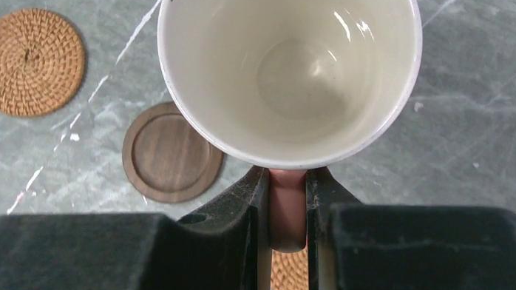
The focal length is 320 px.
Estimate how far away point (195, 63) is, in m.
0.113
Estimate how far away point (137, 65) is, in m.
0.295
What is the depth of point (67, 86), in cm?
28.7
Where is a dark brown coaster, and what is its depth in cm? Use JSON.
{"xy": [172, 161], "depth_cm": 28.4}
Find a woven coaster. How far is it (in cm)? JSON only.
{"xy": [35, 50], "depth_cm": 28.8}
